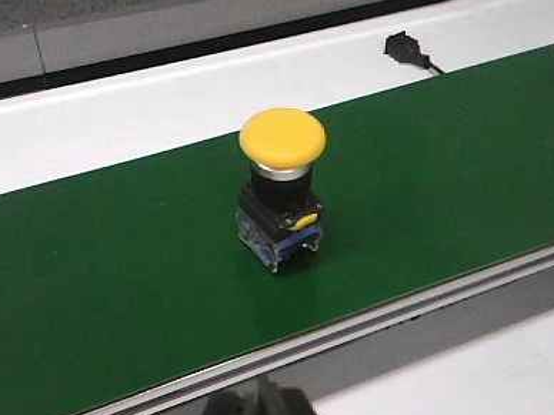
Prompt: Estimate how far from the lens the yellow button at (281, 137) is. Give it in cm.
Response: It's about 29.5 cm away.

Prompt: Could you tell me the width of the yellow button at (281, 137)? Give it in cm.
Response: Probably around 3.6 cm.

